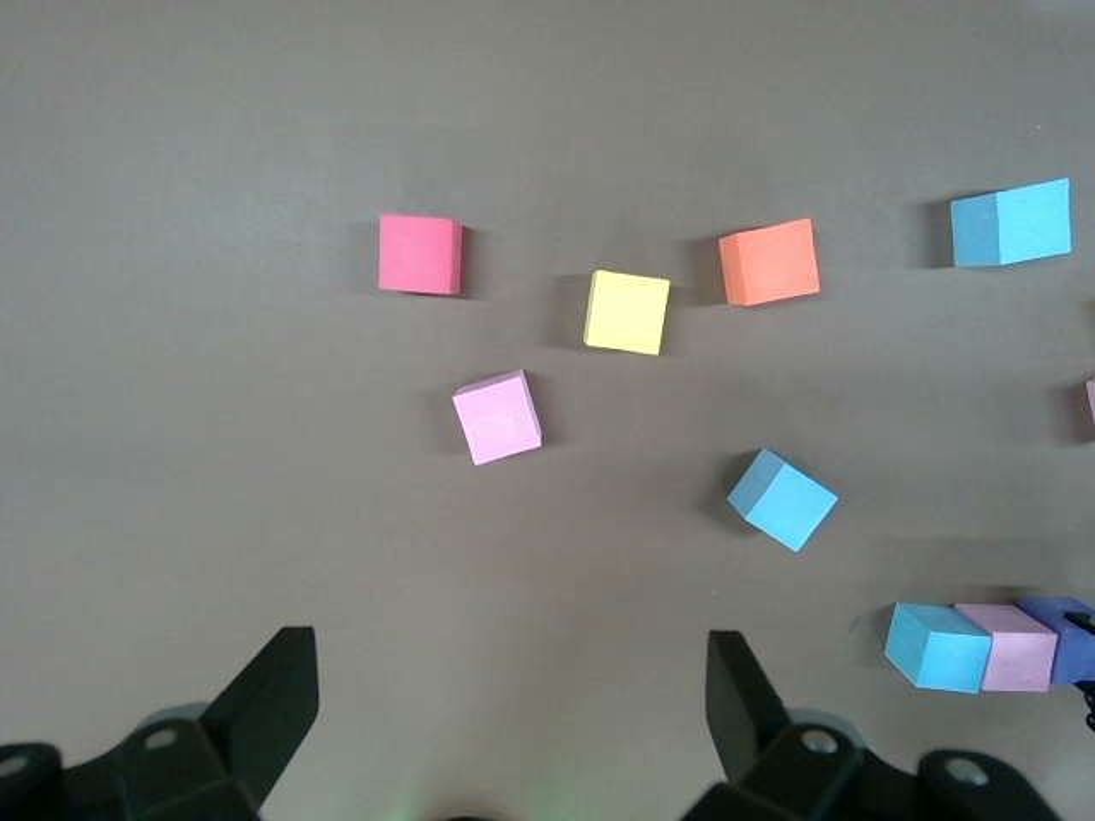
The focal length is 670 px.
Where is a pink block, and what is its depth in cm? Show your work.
Location: (420, 247)
Opposite edges: (381, 253), (461, 255)
Apparent span = sqrt((461 - 381)**2 + (255 - 253)**2) = 80 px
Actual span ~ 6.5 cm
Distance = focal length * actual span / apparent span = 670 * 6.5 / 80 = 54.4 cm
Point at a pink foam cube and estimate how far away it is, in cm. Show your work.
Location: (497, 411)
Opposite edges: (487, 381), (509, 456)
Apparent span = sqrt((509 - 487)**2 + (456 - 381)**2) = 78 px
Actual span ~ 6.7 cm
Distance = focal length * actual span / apparent span = 670 * 6.7 / 78 = 57.6 cm
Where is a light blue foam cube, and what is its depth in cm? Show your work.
Location: (941, 650)
Opposite edges: (929, 687), (947, 607)
Apparent span = sqrt((947 - 929)**2 + (687 - 607)**2) = 82 px
Actual span ~ 8.2 cm
Distance = focal length * actual span / apparent span = 670 * 8.2 / 82 = 67.0 cm
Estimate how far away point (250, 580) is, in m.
0.651
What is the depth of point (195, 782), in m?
0.091
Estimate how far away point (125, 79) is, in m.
0.563
